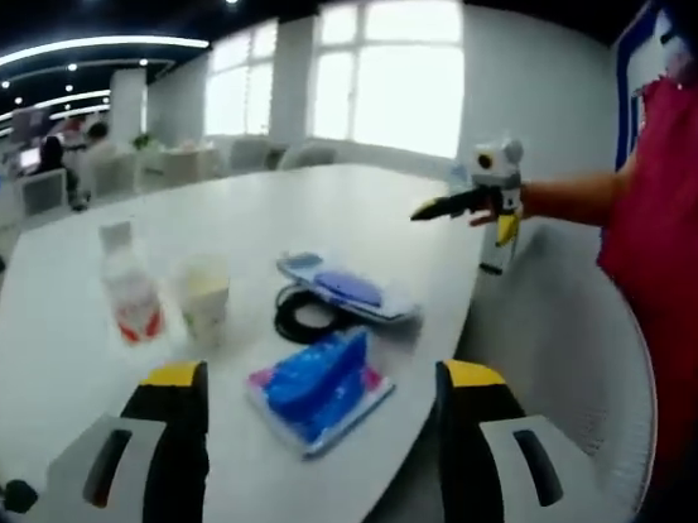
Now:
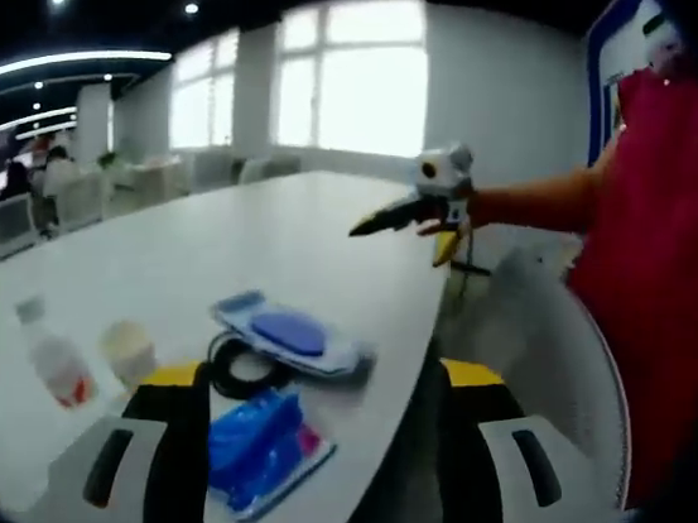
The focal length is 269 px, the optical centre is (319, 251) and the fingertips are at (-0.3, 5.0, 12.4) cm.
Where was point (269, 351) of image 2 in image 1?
[336, 299]
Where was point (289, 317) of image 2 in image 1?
[349, 275]
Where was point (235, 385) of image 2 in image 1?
[301, 331]
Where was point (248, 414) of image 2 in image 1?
[314, 356]
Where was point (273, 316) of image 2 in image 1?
[334, 273]
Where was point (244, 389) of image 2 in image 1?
[309, 335]
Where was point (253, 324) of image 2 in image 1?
[317, 279]
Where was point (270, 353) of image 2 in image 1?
[336, 300]
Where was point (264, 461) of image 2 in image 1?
[331, 396]
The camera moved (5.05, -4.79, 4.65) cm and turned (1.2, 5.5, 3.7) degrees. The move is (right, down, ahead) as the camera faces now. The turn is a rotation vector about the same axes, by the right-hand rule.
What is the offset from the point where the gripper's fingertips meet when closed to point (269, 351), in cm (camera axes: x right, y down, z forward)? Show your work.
In image 1: (336, 299)
Lens distortion: too large to triangulate
Depth by eye ~ 28.9 cm
Right of the camera ~ -5.7 cm
Down from the camera ~ 11.5 cm
Offset = (right, down, depth) - fingertips = (-5.7, 11.5, 28.9) - (-0.3, 5.0, 12.4) = (-5.4, 6.5, 16.5) cm
Between the fingers? no
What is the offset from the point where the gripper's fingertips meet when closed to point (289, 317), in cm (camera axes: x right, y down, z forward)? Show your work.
In image 1: (349, 275)
Lens distortion: small
Without the rotation = (349, 275) rotated by (-1.2, -5.5, -3.7) degrees = (325, 279)
Shift in y = 279 - 317 = -38 px
Pixels from centre = 279 - 251 = 28 px
Depth = (focal length * move down - pixels from centre * move ahead) / shift = (269 * (-4.79) - 28 * 4.65) / (-38) = (-1288.51 - 130.2) / (-38) = -1418.71 / (-38) = 37.3 cm
Right of the camera ~ -4.3 cm
Down from the camera ~ 9.5 cm
Offset = (right, down, depth) - fingertips = (-4.3, 9.5, 37.3) - (-0.3, 5.0, 12.4) = (-4.0, 4.5, 24.9) cm
Between the fingers? no
